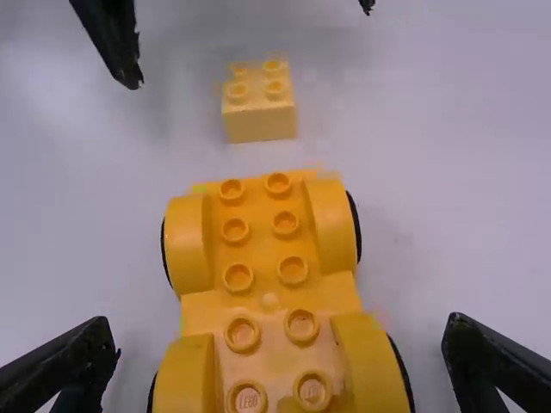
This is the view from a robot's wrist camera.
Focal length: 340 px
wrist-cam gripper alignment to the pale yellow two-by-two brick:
Left: 0.8 cm, up: 4.7 cm
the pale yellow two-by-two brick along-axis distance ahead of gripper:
8.0 cm
